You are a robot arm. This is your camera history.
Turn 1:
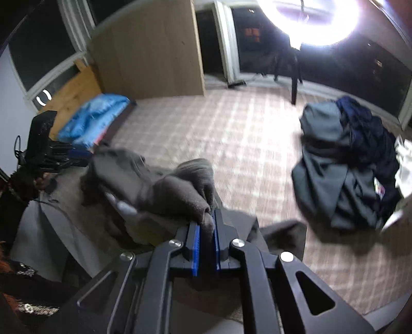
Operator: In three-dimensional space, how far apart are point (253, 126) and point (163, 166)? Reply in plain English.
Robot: My estimate is 8.1 inches.
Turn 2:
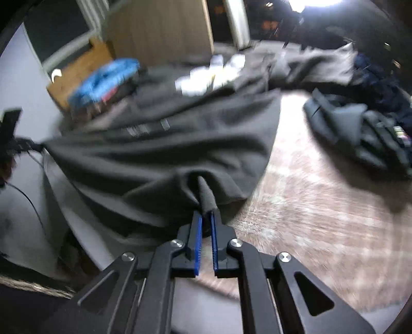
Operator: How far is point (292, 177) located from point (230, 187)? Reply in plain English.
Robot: Close to 3.1 inches.
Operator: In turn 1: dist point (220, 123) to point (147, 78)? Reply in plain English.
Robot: 16.0 inches or so.
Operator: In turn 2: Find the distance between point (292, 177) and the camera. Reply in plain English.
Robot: Close to 6.3 inches.
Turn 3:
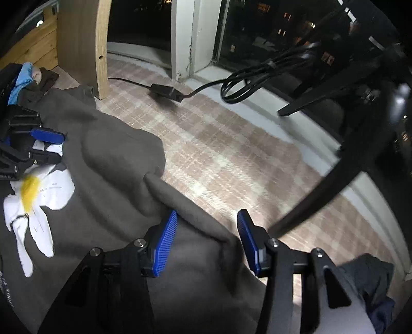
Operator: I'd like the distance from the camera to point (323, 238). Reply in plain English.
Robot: 4.9 inches, roughly.
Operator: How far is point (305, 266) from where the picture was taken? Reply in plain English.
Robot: About 2.5 inches.
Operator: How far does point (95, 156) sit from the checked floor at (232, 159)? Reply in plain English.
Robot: Around 5.5 inches, point to point.
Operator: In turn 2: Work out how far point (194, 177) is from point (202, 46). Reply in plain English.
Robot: Close to 21.4 inches.
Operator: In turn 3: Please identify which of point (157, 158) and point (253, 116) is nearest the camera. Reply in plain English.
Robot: point (157, 158)
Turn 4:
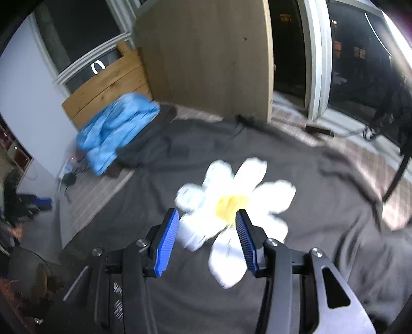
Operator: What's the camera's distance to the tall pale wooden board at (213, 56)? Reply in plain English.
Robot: The tall pale wooden board at (213, 56) sits about 11.9 inches away.
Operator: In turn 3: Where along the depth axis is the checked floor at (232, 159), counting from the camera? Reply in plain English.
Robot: About 6.2 inches.
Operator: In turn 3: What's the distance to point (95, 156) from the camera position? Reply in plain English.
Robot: Depth: 5.2 inches.
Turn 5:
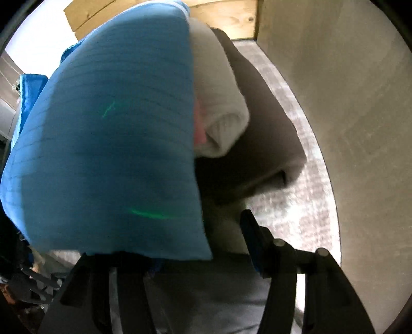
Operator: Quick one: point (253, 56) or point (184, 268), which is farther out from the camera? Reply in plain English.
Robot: It would be point (253, 56).
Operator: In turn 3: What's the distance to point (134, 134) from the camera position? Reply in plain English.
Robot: About 6.0 inches from the camera.
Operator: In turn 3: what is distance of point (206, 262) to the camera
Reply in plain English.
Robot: About 4.5 inches.
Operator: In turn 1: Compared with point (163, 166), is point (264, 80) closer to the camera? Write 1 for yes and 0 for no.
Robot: 0
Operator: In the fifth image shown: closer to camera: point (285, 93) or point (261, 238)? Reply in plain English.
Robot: Looks like point (261, 238).
